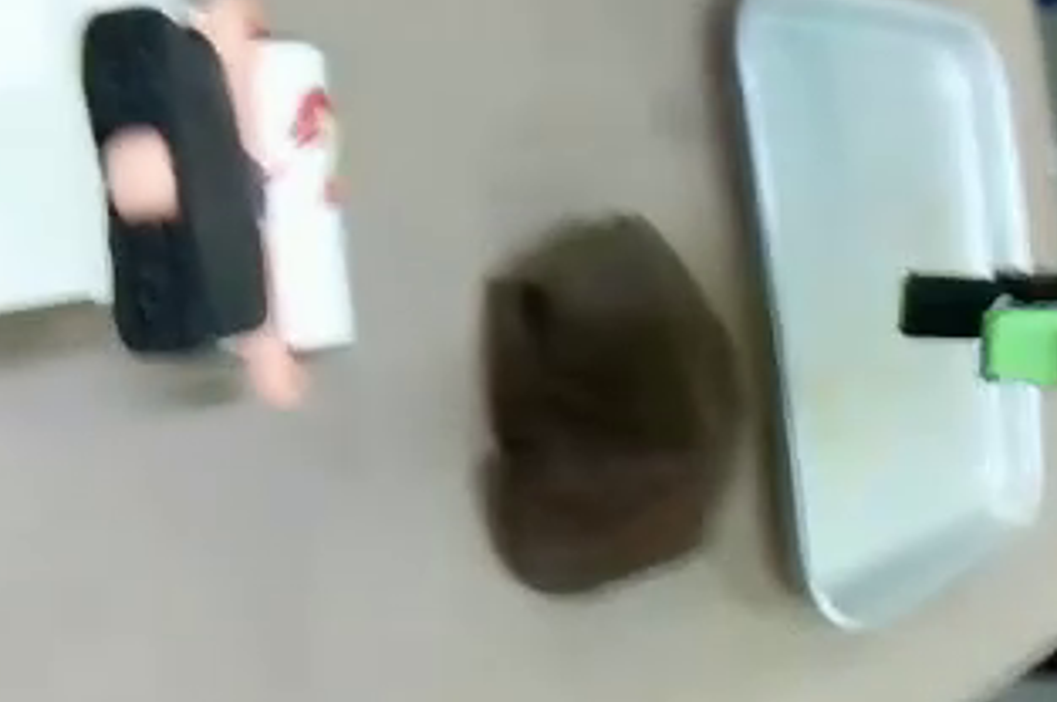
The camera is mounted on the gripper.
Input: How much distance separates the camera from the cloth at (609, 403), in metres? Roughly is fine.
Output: 0.51
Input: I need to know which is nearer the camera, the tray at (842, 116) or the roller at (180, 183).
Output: roller
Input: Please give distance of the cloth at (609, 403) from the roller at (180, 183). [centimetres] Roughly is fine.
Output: 28
